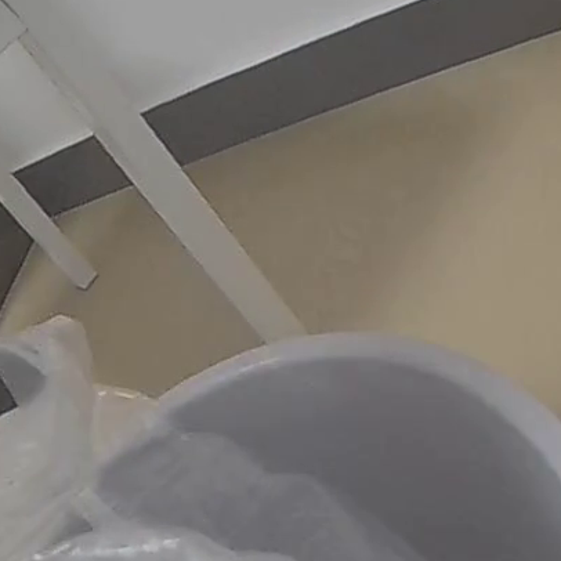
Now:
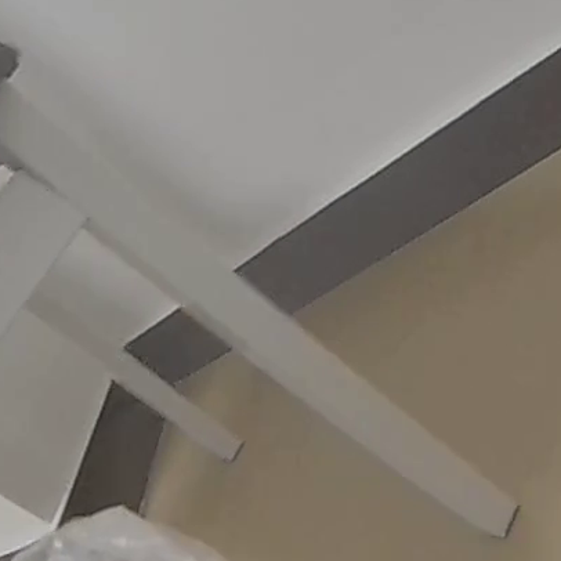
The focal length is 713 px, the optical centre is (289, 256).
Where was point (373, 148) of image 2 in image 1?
[264, 41]
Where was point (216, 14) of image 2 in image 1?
out of view
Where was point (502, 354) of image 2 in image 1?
[331, 231]
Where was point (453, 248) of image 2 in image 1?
[313, 141]
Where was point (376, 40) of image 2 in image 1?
out of view
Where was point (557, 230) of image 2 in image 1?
[401, 142]
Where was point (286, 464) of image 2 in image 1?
[133, 296]
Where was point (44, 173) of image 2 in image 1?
out of view
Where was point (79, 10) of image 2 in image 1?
out of view
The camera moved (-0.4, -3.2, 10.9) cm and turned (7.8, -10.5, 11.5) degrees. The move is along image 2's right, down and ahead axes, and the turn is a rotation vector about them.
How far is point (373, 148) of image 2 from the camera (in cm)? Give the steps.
Match in image 1: (264, 41)
Lens distortion: too large to triangulate
Depth ≈ 71.7 cm
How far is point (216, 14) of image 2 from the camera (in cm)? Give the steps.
Match in image 1: out of view, so can't triangulate
Depth ≈ 64.4 cm
